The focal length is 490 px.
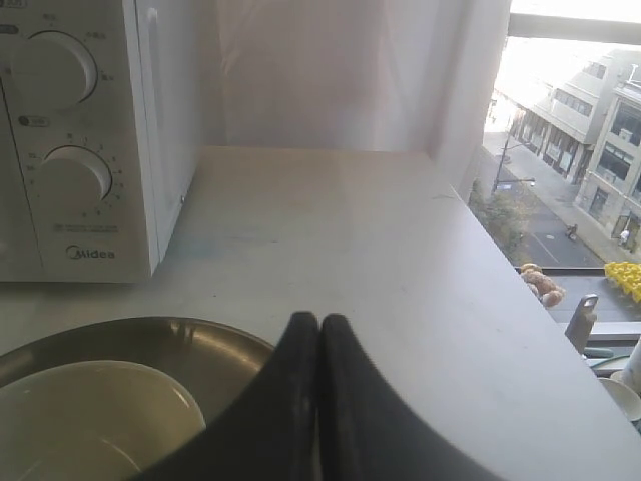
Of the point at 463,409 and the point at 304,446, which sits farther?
the point at 463,409

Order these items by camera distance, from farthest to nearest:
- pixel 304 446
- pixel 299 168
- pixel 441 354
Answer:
pixel 299 168
pixel 441 354
pixel 304 446

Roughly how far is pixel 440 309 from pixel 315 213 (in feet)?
0.675

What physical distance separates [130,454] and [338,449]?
0.263 meters

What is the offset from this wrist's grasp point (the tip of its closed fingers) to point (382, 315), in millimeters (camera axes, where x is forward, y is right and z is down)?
(316, 56, 52)

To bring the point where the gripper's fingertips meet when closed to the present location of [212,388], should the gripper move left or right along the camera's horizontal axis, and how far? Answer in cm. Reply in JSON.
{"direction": "left", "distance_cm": 7.3}

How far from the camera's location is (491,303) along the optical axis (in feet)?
1.515

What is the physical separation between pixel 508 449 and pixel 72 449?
10.48 inches

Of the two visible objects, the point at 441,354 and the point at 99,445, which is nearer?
the point at 99,445

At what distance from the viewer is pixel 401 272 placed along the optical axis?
498 mm

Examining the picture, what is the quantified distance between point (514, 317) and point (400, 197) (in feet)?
0.807

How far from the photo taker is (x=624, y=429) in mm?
344

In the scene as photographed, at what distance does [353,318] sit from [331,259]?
0.308ft

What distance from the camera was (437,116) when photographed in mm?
809

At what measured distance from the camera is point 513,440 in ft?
1.088

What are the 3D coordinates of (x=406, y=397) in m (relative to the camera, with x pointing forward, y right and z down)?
(0.357, 0.062, 0.127)

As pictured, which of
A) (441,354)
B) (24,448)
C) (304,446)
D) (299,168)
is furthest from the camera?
(299,168)

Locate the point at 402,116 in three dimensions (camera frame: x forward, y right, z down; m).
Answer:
(0.808, 0.136, -0.169)

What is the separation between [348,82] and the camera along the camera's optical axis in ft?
2.547

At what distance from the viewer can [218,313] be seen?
424 millimetres

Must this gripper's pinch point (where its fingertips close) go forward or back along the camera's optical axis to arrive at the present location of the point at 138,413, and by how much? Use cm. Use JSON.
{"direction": "forward", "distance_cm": 16.4}

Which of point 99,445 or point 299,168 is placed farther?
point 299,168

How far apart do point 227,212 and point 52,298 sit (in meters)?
0.212

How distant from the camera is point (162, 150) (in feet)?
1.447

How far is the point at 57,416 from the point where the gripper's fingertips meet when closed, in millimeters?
227

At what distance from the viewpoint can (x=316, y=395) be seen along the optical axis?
0.322ft

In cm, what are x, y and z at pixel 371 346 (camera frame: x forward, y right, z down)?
(40.1, 4.2, 10.2)
